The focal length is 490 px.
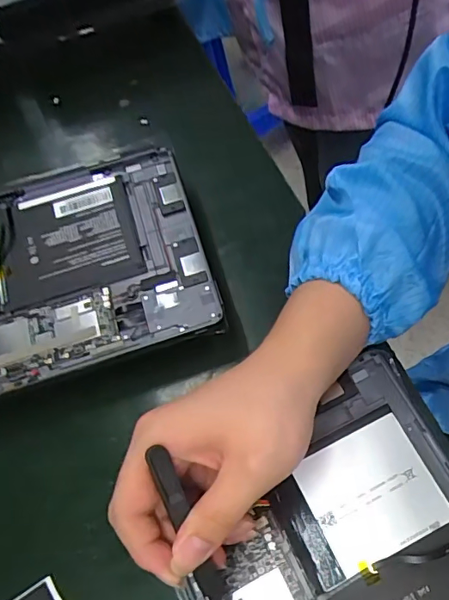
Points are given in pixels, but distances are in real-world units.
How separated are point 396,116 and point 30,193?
0.913 ft

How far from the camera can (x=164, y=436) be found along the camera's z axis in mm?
224

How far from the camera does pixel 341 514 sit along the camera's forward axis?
25.2 centimetres

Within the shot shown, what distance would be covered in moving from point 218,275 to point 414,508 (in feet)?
0.695

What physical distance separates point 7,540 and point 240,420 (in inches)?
7.54

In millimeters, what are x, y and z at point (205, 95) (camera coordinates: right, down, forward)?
(-7, -177, 516)

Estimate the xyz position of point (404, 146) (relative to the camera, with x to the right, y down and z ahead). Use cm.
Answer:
(11.8, -9.3, 32.1)

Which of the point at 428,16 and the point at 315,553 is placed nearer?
the point at 315,553

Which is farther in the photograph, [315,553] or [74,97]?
[74,97]

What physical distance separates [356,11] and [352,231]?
355 mm

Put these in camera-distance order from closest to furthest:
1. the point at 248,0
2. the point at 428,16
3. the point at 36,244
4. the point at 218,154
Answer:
the point at 36,244, the point at 218,154, the point at 428,16, the point at 248,0

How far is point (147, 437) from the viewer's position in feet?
0.738

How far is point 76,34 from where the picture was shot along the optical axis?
0.543 meters

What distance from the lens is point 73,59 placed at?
1.786 feet

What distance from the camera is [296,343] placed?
0.260 meters

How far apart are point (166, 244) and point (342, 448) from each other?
20.1 cm

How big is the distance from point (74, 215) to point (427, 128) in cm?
26.2

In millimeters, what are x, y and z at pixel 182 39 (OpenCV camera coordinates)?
(-27, -236, 554)

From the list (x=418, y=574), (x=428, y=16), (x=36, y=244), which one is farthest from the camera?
(x=428, y=16)

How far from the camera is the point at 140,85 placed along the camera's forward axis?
53.7 cm

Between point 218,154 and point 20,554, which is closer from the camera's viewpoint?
point 20,554

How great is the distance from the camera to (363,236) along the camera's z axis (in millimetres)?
286

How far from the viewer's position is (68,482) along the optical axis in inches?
12.99
